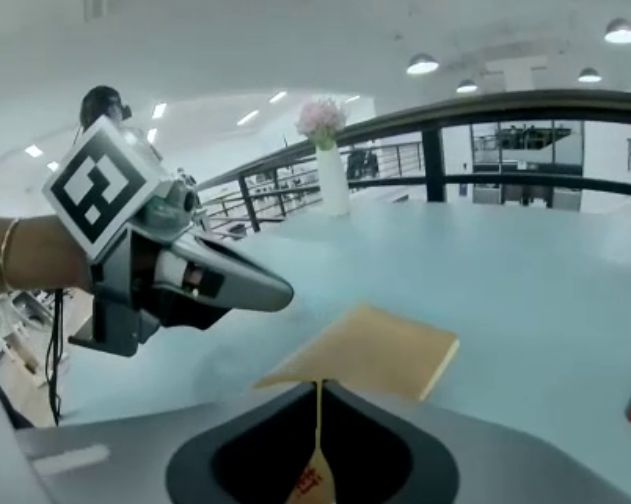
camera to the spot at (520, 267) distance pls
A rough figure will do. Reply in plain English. 24 cm.
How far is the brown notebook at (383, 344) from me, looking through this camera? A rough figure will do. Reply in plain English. Looks like 18 cm.
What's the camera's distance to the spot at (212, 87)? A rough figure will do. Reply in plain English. I'd say 269 cm.
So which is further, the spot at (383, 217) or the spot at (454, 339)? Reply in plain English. the spot at (383, 217)
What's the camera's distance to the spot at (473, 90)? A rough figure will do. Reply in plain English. It's 432 cm away.
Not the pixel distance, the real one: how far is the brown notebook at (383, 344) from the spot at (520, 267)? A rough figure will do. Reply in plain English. ~22 cm
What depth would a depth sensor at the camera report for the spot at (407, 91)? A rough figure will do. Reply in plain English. The spot at (407, 91) sits about 452 cm away.
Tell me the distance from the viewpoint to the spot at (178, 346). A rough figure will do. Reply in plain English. Approximately 26 cm.
